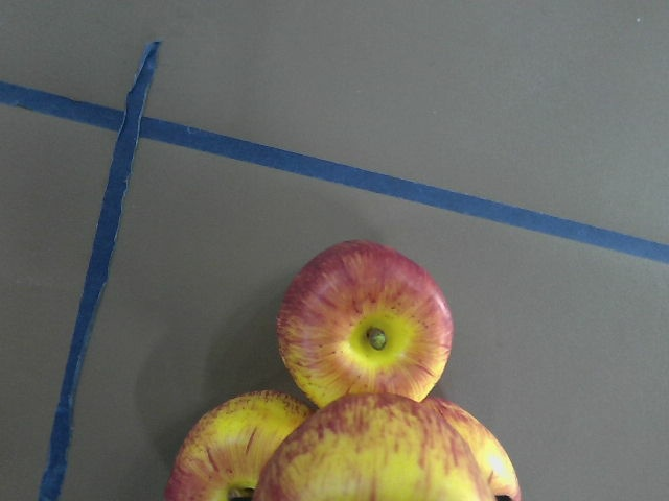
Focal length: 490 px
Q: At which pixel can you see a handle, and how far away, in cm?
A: There isn't a handle in this view.
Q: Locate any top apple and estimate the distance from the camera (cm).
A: <368, 451>, 12.3 centimetres
